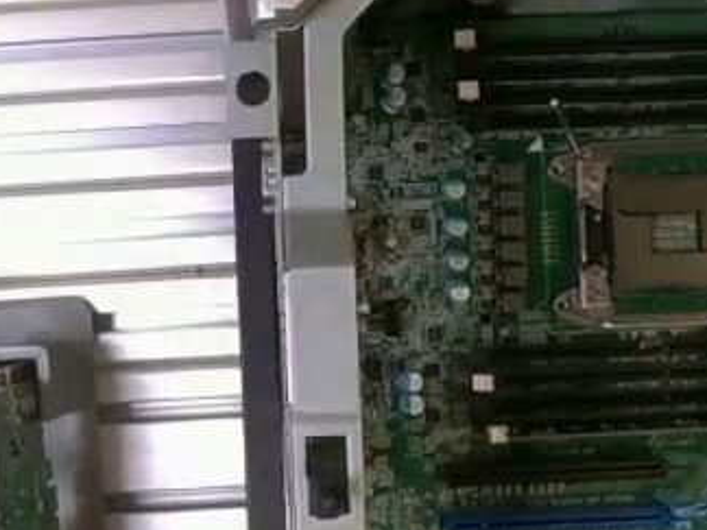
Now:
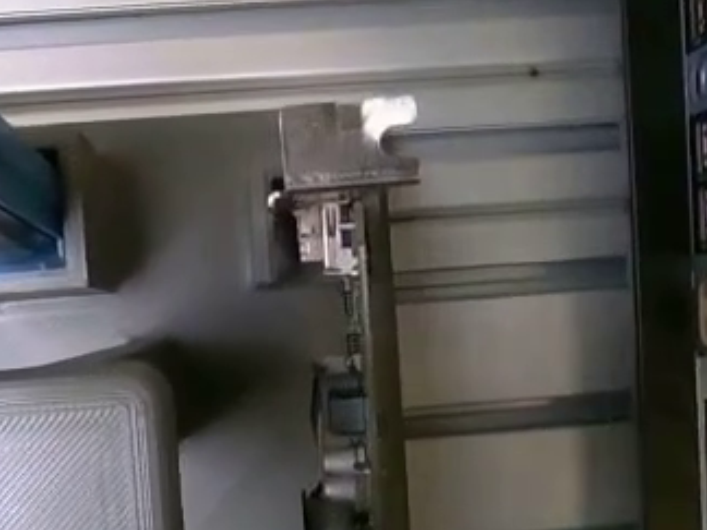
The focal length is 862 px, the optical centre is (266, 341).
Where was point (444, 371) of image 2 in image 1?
[133, 469]
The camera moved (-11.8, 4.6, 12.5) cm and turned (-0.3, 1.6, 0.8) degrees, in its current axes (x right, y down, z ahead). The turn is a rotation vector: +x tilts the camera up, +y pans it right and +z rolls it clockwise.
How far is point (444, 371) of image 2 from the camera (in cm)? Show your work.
In image 1: (133, 469)
Lens distortion: small
With the camera's turn undone = (133, 469) rotated by (0.3, -1.6, -0.8) degrees = (110, 467)
Shift in x = 110 - 444 = -334 px
Pixels from centre = 110 - 266 = -156 px
Depth = (focal length * move right - pixels from centre * move ahead) / shift = (862 * (-11.8) - (-156) * 12.5) / (-334) = (-10171.6 - (-1950)) / (-334) = -8221.6 / (-334) = 24.6 cm
